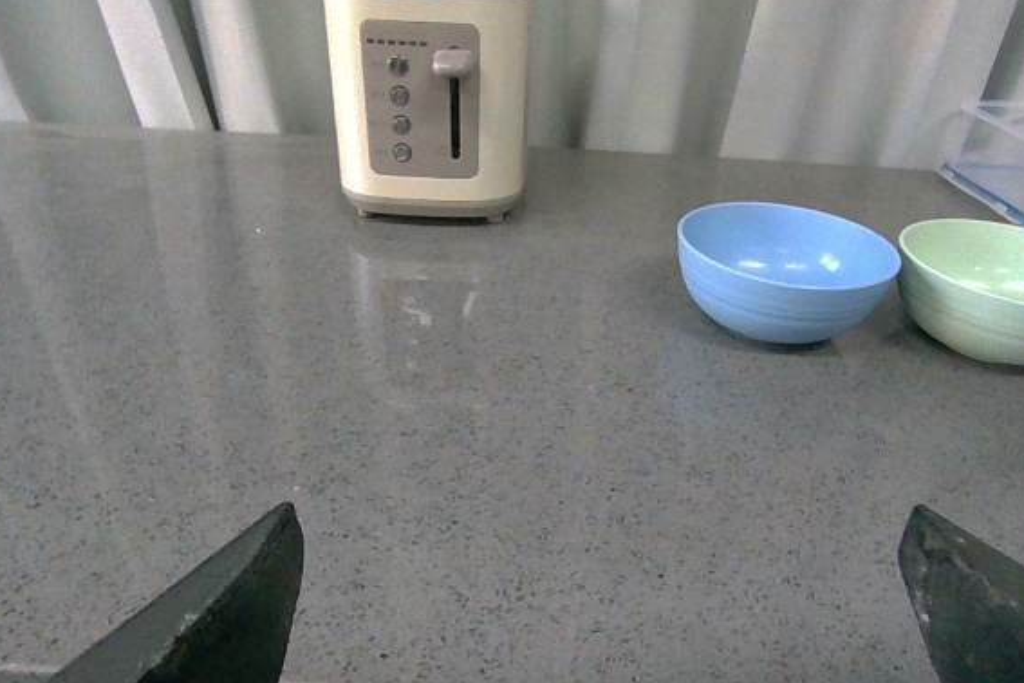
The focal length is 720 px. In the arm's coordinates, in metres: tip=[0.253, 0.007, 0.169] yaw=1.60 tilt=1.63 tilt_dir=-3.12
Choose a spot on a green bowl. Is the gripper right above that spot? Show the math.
Green bowl: at (1006, 313)
Spot straight below the gripper: below the image
Error right in the image ≈ 0.254 m
Error up in the image ≈ 0.279 m
Image right, in the arm's axes = (cos(yaw), sin(yaw)) = (cos(1.60), sin(1.60)) = (-0.029, 1.000)
Image up, in the arm's axes = (-sin(yaw), cos(yaw)) = (-1.000, -0.029)
Move = error right × image right + error up × image up = 0.254 × (-0.029, 1.000) + 0.279 × (-1.000, -0.029) = (-0.286, 0.246) m
Goal = tip + move = (0.253, 0.007) + (-0.286, 0.246) = (-0.033, 0.253) m
Distance to move = √((-0.286)² + 0.246²) = 0.377 m
Lined up (within 0.02 m)? 0.377 ≥ 0.02, so no
